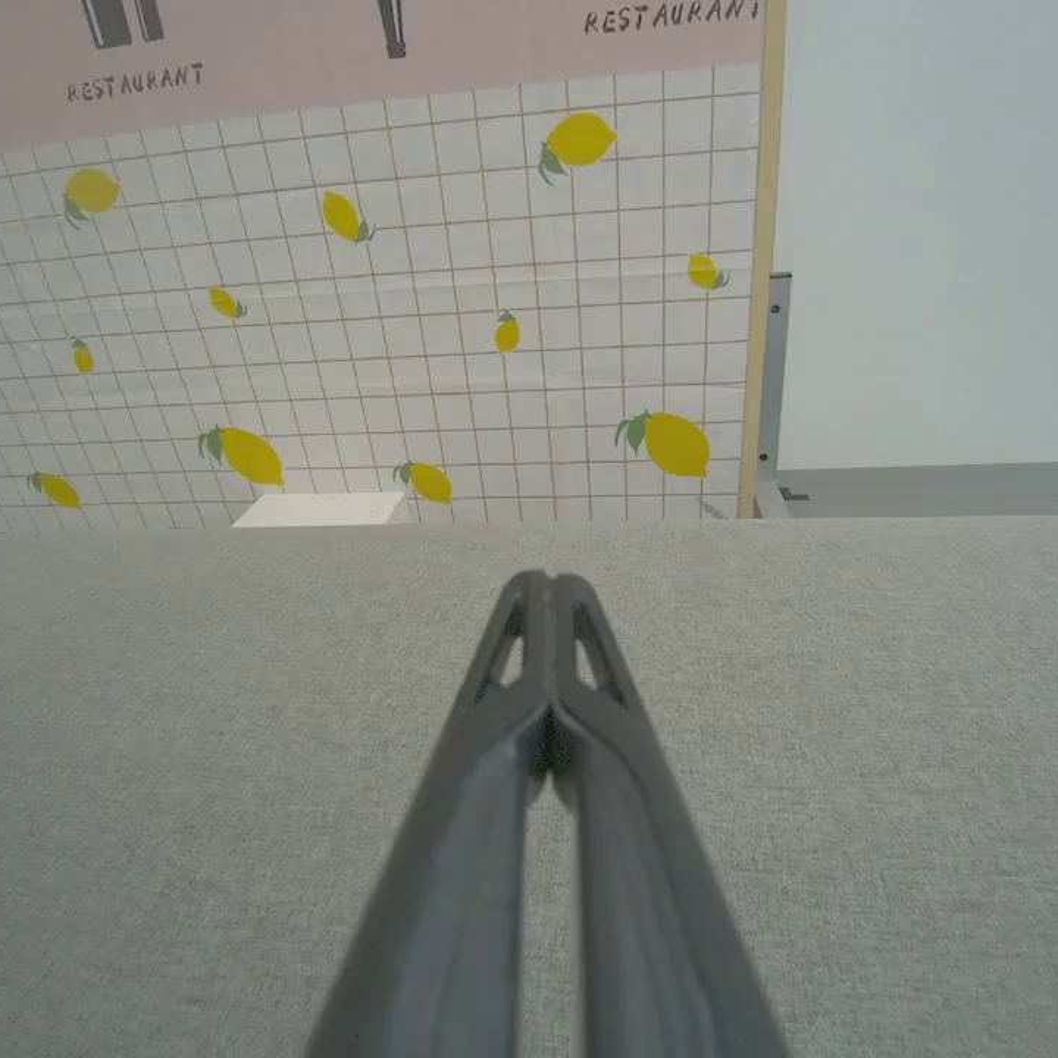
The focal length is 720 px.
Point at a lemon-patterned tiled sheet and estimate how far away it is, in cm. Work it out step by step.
Position in the image: (388, 296)
Endpoints: (271, 114), (299, 491)
Size in pixels = √((299 - 271)² + (491 - 114)²) = 378 px
True size ≈ 47.3 cm
Depth = focal length × true size / size in pixels = 720 × 47.3 / 378 = 90.1 cm
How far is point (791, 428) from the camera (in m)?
1.07
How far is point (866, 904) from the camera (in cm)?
20.8
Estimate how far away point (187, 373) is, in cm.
97.0
